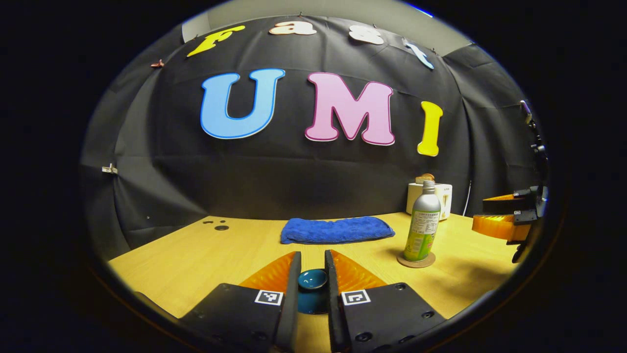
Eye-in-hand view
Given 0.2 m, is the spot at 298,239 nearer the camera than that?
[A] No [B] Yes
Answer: A
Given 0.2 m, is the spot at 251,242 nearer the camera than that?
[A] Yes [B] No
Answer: B
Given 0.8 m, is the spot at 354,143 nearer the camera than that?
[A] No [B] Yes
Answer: B
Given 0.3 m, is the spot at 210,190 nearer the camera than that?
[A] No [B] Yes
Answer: A
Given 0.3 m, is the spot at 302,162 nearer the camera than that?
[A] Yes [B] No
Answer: B
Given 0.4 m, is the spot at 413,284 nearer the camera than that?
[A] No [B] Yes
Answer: B
